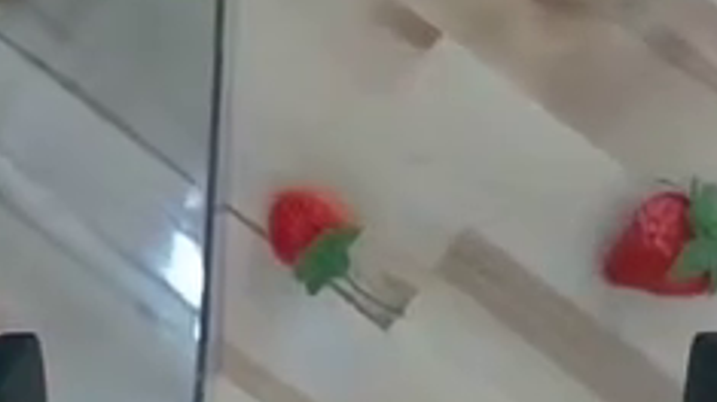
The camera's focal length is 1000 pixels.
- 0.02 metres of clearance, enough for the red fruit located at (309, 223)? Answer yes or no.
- No.
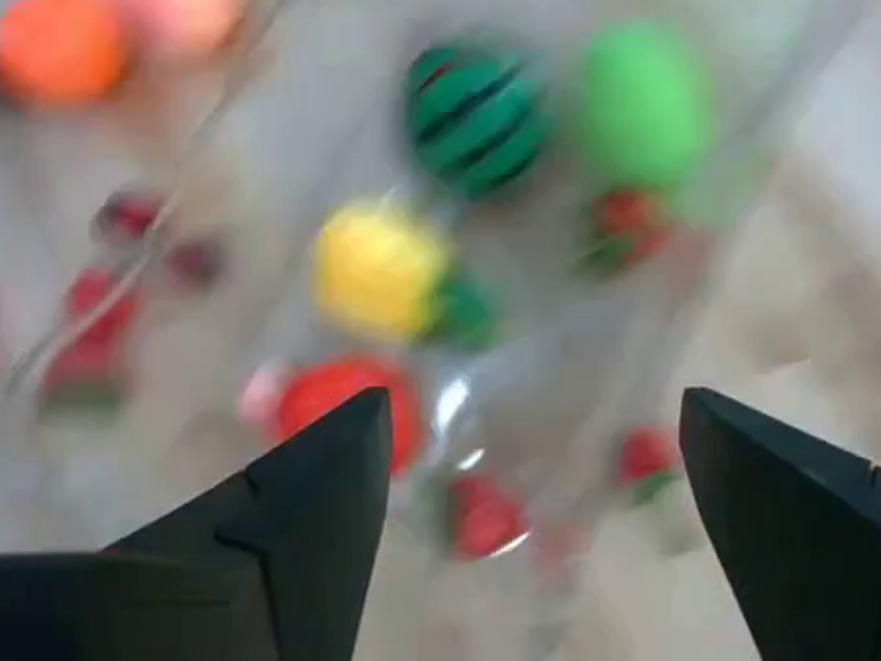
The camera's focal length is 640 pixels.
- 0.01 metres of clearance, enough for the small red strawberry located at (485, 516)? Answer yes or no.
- No.
